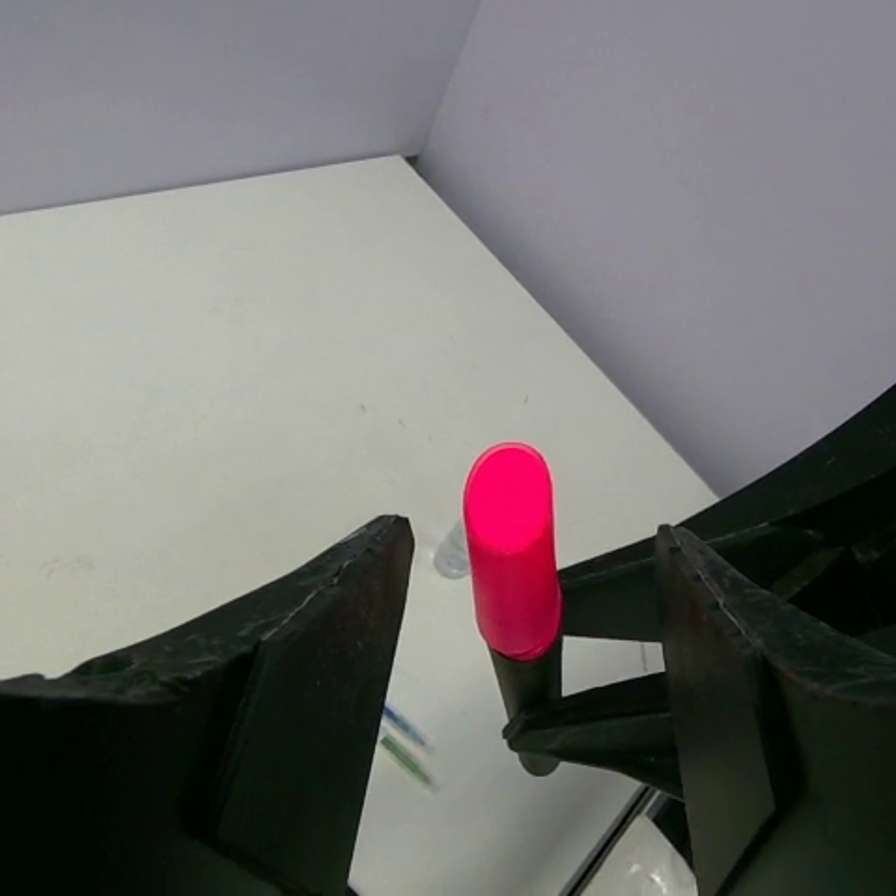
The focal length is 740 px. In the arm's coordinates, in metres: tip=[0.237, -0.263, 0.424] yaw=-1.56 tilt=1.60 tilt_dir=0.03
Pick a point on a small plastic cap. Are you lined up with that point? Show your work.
Small plastic cap: pixel (510, 490)
Spot straight below the gripper: (226, 892)
Error right in the image ≈ -0.012 m (as if seen from straight overhead; perspective puts the point's pixel right of the landing spot)
Error up in the image ≈ -0.007 m (as if seen from straight overhead; perspective puts the point's pixel above the landing spot)
Image right, in the arm's axes = (cos(yaw), sin(yaw)) = (cos(-1.56), sin(-1.56)) = (0.011, -1.000)
Image up, in the arm's axes = (-sin(yaw), cos(yaw)) = (1.000, 0.011)
Move = error right × image right + error up × image up = -0.012 × (0.011, -1.000) + (-0.007) × (1.000, 0.011) = (-0.007, 0.012) m
Goal = tip + move = (0.237, -0.263) + (-0.007, 0.012) = (0.230, -0.251) m
Distance to move = √((-0.007)² + 0.012²) = 0.014 m
Lined up (within 0.02 m)? 0.014 < 0.02, so yes
